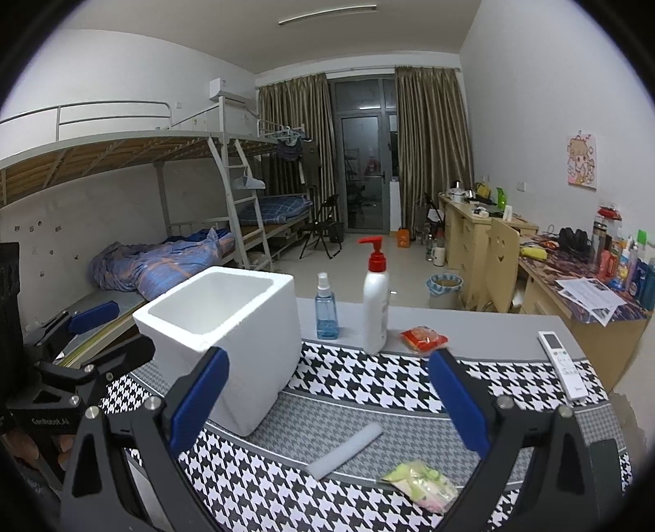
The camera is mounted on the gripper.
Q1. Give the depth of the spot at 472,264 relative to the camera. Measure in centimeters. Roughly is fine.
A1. 164 centimeters

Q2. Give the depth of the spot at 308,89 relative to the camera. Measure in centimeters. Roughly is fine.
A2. 317 centimeters

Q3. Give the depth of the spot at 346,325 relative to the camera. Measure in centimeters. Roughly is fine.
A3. 51 centimeters

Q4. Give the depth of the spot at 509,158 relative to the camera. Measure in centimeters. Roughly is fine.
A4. 173 centimeters

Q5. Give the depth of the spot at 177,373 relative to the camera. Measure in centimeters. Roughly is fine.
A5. 26 centimeters

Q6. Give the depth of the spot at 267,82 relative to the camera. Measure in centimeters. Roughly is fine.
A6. 328 centimeters

